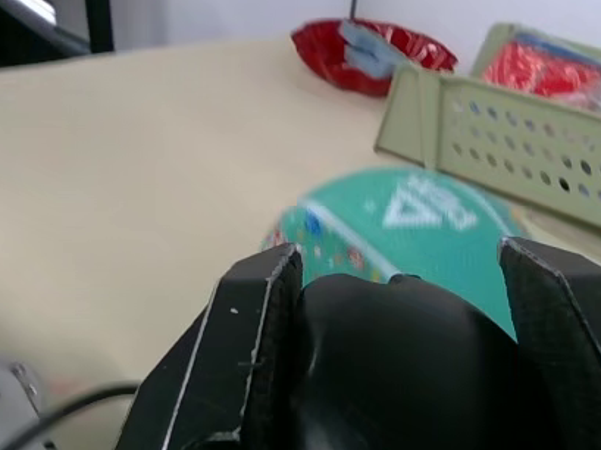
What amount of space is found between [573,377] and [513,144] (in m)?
0.49

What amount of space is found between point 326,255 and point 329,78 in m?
0.53

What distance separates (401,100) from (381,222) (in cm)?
34.5

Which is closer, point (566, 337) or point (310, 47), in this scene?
point (566, 337)

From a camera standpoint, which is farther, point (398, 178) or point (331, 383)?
point (398, 178)

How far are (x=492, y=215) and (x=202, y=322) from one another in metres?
0.22

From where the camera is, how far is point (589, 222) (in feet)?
1.64

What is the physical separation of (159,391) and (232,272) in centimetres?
2.2

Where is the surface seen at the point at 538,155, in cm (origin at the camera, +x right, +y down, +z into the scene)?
(21.7, -6.3, 50.7)

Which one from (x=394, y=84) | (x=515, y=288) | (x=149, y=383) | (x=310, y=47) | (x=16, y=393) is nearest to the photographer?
(x=149, y=383)

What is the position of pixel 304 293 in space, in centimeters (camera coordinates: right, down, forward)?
(0.1, 1.0, 8.6)

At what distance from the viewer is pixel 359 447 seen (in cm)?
6.4

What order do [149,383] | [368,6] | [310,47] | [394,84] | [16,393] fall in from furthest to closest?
[368,6] → [310,47] → [394,84] → [16,393] → [149,383]

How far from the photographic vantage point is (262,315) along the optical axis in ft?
0.23

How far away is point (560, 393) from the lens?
69 mm

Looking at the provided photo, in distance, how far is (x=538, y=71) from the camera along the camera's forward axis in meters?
0.63

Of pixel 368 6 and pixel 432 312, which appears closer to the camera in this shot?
pixel 432 312

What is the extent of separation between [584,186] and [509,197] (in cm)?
7.1

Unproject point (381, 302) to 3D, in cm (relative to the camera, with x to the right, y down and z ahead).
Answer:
(1.2, 1.1, 8.1)

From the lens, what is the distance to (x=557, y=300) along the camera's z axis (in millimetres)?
70

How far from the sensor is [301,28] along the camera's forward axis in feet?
2.66

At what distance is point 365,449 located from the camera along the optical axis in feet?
0.21

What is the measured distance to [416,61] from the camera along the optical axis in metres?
0.81
